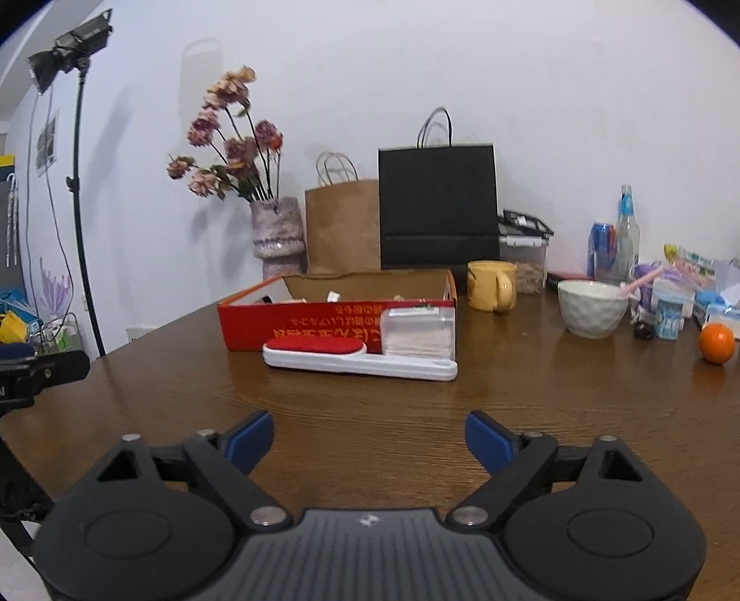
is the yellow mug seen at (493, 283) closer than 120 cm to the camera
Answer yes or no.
yes
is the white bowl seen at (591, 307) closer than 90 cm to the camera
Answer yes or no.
yes
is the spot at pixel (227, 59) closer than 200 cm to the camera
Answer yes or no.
yes
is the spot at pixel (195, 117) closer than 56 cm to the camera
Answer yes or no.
no
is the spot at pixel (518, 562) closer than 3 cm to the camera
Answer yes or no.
no
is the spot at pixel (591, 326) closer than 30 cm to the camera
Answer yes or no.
no
